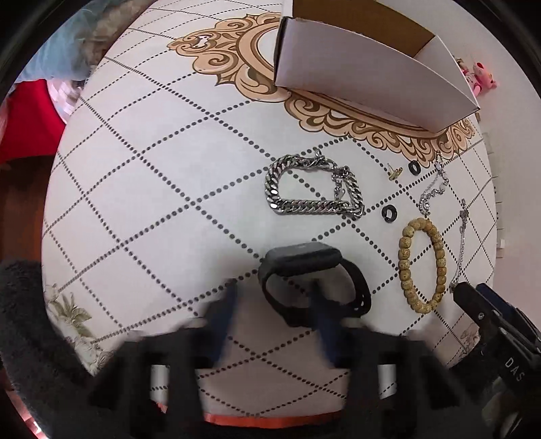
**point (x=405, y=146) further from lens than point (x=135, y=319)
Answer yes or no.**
Yes

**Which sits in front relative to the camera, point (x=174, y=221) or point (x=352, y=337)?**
The closer one is point (x=352, y=337).

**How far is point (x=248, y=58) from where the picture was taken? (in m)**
It's roughly 0.139m from the lens.

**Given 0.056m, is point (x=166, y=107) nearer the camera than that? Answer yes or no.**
No

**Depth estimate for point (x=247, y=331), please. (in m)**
Roughly 0.128m from the viewpoint.

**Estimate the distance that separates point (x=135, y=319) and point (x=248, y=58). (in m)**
Around 0.236m, point to point.

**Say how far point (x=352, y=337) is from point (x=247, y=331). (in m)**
0.078m or so.

